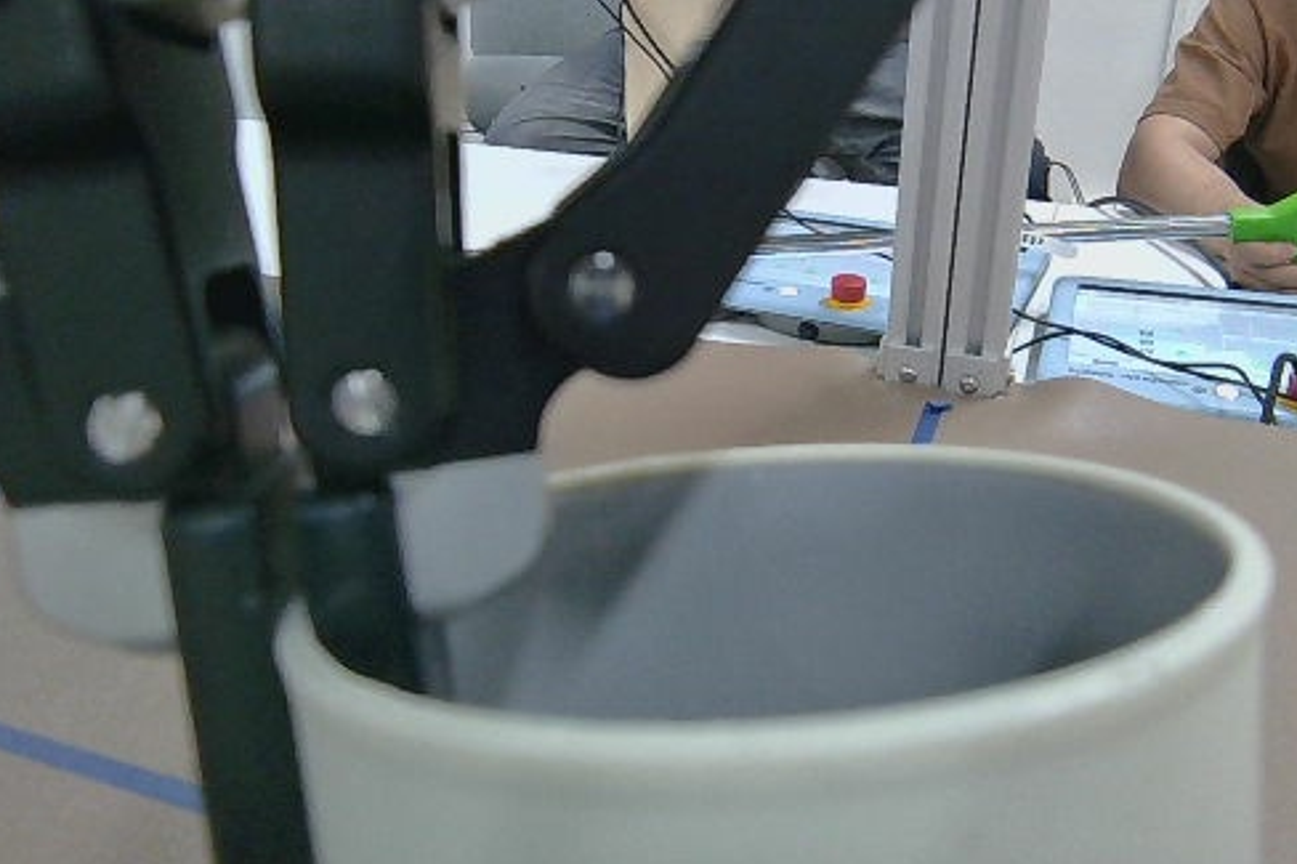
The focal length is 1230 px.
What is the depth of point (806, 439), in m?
0.615
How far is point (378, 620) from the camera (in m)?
0.106
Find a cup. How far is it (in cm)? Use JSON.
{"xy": [846, 732], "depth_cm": 7.7}
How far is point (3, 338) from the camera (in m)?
0.103
